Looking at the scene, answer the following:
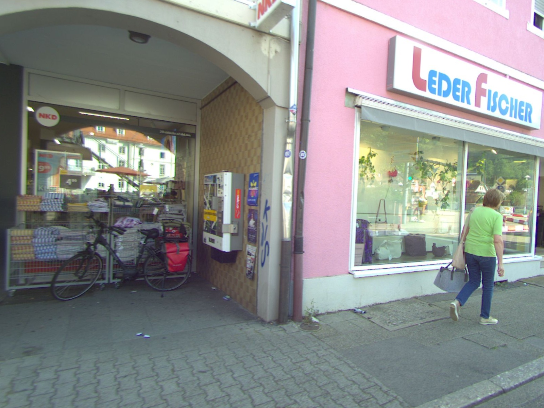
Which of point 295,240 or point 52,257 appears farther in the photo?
point 52,257

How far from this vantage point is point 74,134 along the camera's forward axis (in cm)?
1022

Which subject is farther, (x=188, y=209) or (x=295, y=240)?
(x=188, y=209)

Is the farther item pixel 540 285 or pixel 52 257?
pixel 540 285

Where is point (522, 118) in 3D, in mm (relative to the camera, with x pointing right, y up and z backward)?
(4778, 1569, -6148)

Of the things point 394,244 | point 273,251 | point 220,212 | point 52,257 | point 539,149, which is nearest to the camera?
point 273,251

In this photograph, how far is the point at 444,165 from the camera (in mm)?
6147

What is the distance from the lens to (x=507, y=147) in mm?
6025

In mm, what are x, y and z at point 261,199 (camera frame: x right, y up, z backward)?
(-124, 51, -4074)

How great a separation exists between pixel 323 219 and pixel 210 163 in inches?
97.7

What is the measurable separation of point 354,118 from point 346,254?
1785 mm

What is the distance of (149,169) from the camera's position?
9775 millimetres

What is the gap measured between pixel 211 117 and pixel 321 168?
2.64 metres

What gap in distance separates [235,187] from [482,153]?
6.36 meters

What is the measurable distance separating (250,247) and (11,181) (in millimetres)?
3907

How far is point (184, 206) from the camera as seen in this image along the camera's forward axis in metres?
7.04

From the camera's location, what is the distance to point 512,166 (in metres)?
8.74

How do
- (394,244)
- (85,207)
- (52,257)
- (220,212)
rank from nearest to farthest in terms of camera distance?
(220,212)
(52,257)
(85,207)
(394,244)

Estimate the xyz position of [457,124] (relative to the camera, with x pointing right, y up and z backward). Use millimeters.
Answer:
(3023, 1245, -5320)

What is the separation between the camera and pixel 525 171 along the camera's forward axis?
6.83 m

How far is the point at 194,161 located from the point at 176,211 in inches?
40.7

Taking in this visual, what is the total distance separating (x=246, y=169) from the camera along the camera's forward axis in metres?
4.47

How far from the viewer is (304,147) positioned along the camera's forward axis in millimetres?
4140
